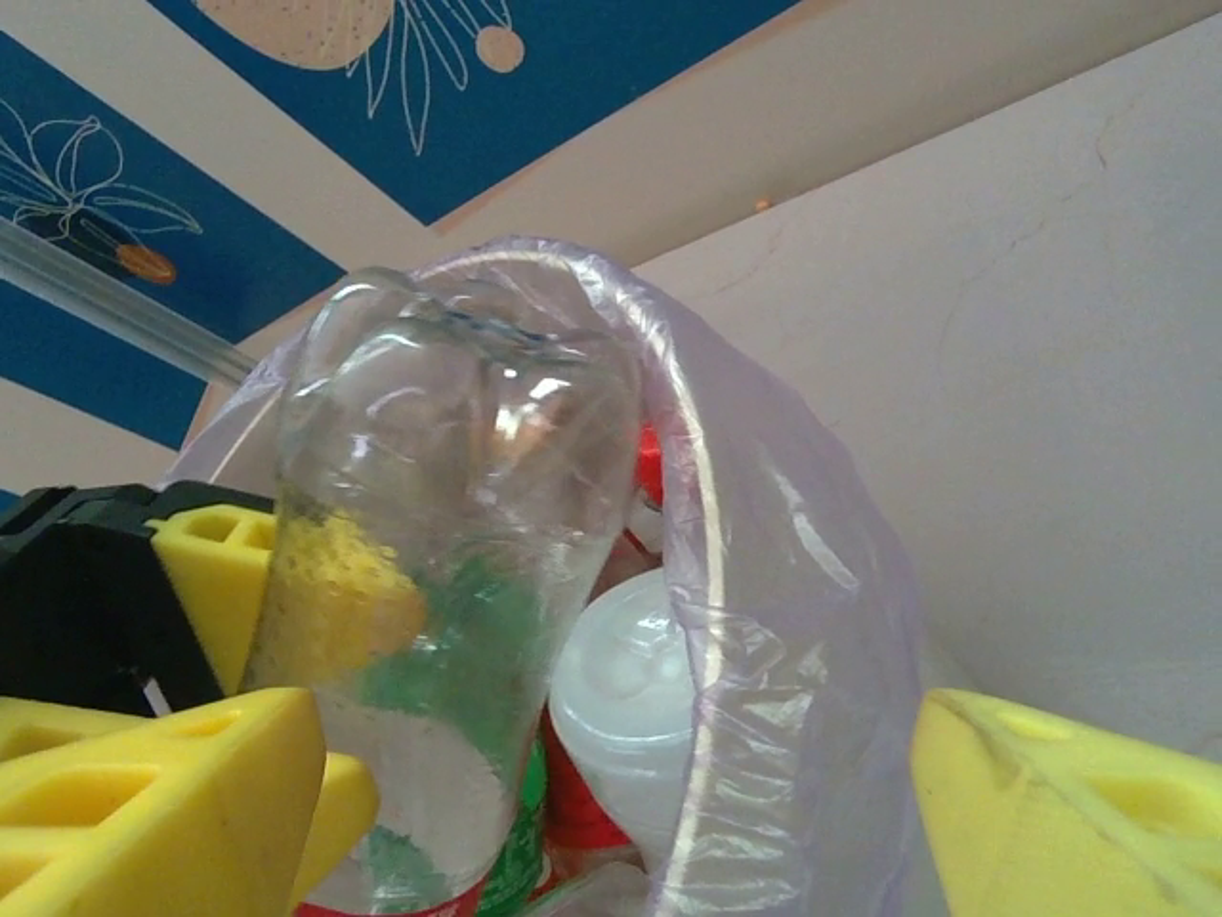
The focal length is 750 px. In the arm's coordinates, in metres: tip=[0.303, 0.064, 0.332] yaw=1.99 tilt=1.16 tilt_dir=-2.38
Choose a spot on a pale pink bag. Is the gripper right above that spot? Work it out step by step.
Pale pink bag: pixel (764, 575)
Going straight down, the gripper lands at: (723, 762)
Error right in the picture ≈ 0.008 m
Error up in the picture ≈ 0.029 m
Picture right, in the arm's axes = (cos(yaw), sin(yaw)) = (cos(1.99), sin(1.99)) = (-0.407, 0.913)
Picture up, in the arm's axes = (-sin(yaw), cos(yaw)) = (-0.913, -0.407)
Move = error right * picture right + error up * picture up = 0.008 * (-0.407, 0.913) + 0.029 * (-0.913, -0.407) = (-0.030, -0.004) m
Target = tip + move = (0.303, 0.064) + (-0.030, -0.004) = (0.273, 0.060) m
Length of the move = sqrt((-0.030)^2 + (-0.004)^2) = 0.030 m
Lined up (within 0.02 m)? 0.030 >= 0.02, so no
